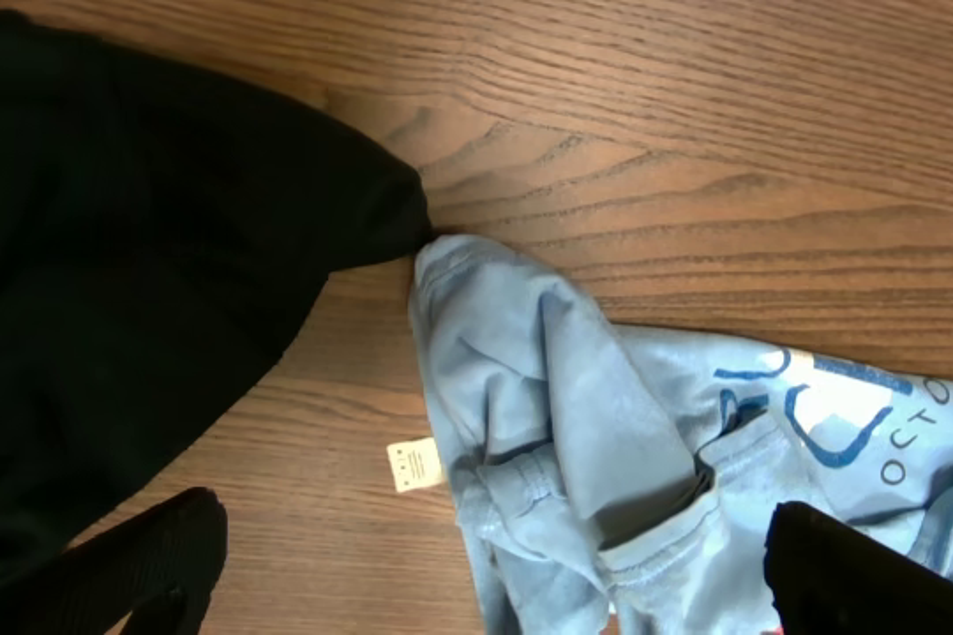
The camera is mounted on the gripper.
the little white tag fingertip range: 184 mm
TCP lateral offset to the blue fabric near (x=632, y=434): Right by 53 mm
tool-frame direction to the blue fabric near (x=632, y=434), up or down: Down
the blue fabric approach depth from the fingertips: 115 mm
